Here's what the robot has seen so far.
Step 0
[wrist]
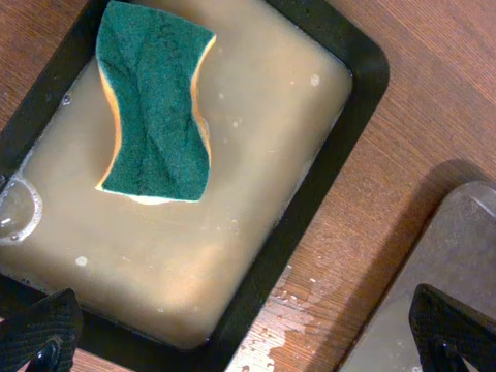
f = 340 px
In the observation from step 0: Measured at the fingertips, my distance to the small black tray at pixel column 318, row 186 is 16.3cm.
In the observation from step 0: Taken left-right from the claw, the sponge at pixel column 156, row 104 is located 5.6cm left.
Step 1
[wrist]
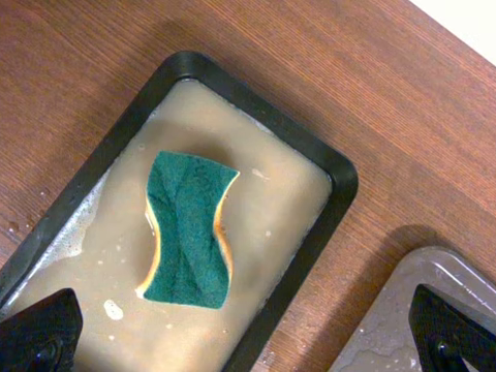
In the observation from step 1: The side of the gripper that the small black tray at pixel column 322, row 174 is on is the right.
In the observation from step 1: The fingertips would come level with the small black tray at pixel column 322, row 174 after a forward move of 21.3cm.
